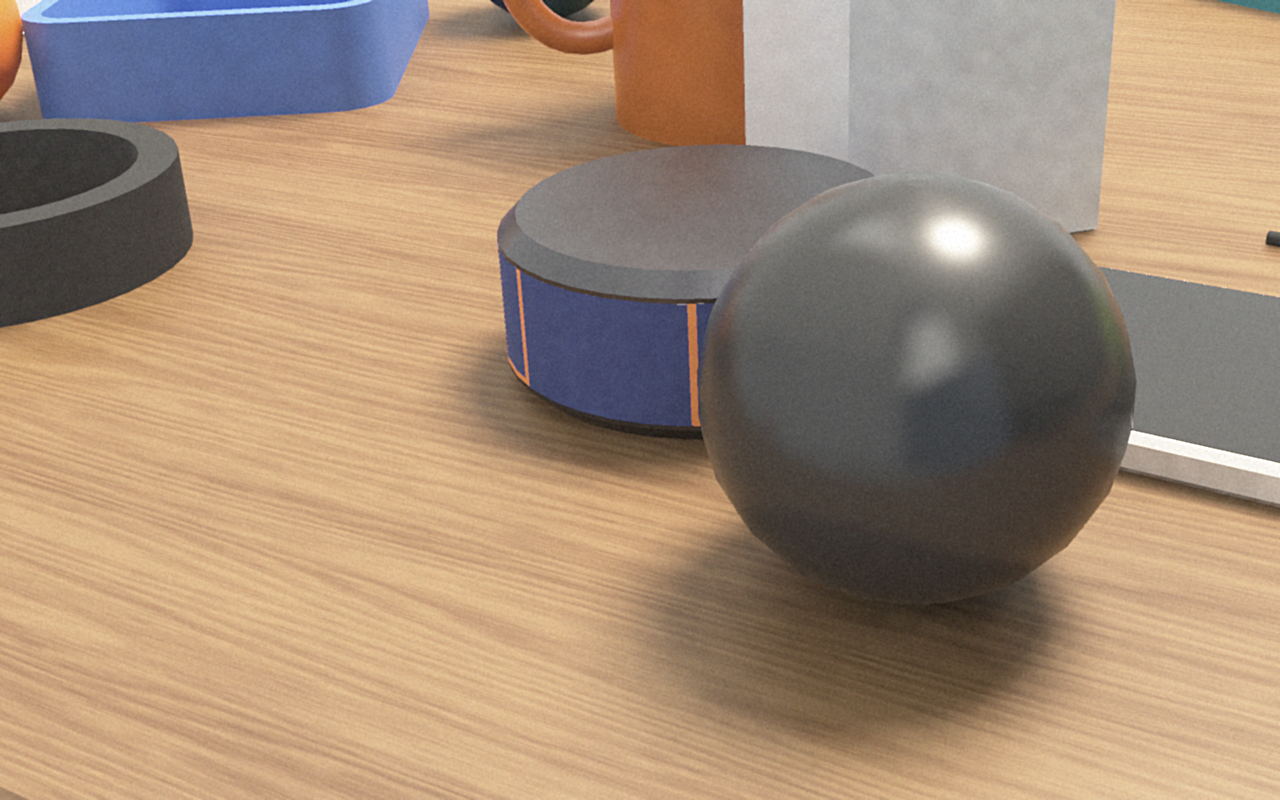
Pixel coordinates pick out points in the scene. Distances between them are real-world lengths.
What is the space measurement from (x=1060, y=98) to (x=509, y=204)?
0.149m

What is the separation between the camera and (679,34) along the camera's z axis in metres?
0.466

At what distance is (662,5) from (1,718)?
29.5 cm

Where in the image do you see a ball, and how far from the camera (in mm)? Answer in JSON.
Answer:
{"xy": [916, 388], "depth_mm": 218}

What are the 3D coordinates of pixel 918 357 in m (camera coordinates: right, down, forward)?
(0.038, -0.006, 0.218)

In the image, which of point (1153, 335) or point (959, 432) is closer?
point (959, 432)

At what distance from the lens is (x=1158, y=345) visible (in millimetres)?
320

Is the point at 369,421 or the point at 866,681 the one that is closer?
the point at 866,681

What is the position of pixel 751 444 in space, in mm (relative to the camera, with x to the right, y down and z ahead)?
(16, 6, 232)

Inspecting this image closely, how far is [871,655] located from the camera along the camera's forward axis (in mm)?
245

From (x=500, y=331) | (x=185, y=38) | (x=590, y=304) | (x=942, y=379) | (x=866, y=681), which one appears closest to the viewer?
(x=942, y=379)

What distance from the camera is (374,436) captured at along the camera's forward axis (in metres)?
0.319

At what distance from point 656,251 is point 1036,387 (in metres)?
0.103

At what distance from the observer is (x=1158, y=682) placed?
9.27 inches

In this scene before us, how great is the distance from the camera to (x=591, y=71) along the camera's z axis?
56.5cm

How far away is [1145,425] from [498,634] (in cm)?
12.3

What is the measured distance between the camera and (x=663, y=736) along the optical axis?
0.230 m

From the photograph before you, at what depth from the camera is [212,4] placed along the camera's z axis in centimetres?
66.5
